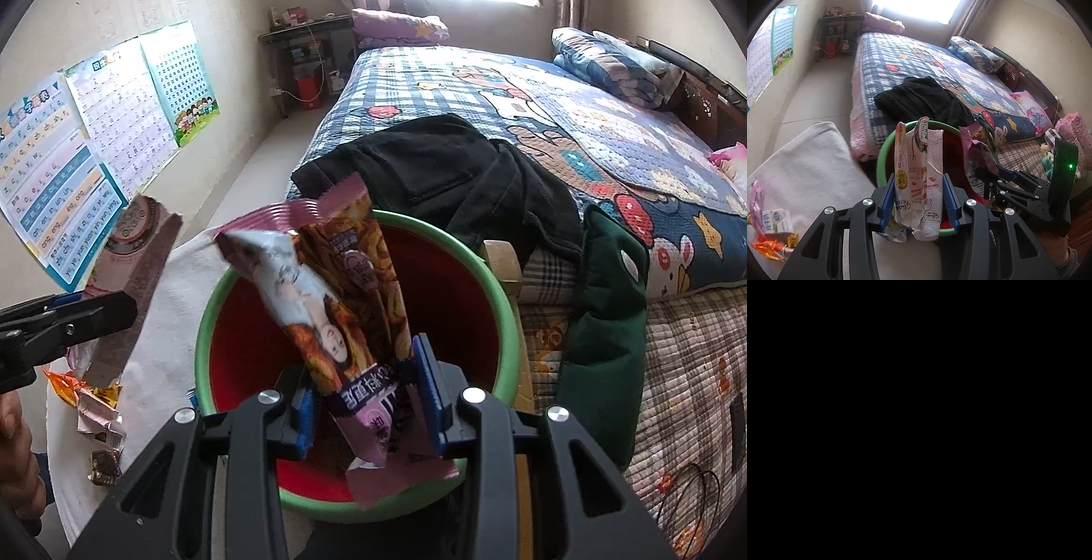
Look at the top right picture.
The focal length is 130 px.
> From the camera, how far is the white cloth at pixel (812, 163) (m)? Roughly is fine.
0.24m
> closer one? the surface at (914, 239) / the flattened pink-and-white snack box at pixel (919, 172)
The flattened pink-and-white snack box at pixel (919, 172)
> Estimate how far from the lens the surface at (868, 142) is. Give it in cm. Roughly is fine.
30cm
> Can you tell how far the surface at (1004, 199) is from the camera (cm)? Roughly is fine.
12cm
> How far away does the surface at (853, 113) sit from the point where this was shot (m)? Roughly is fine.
0.39m
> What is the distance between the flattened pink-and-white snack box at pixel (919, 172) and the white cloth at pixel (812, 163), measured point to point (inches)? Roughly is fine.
12in
